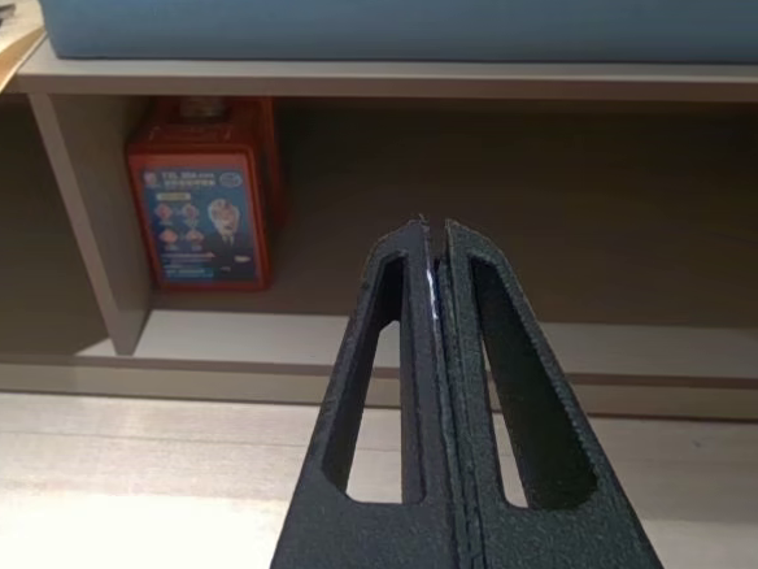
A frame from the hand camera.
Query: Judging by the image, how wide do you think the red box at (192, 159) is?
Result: Roughly 13.6 cm.
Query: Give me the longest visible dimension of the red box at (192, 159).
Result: That's around 19.4 cm.
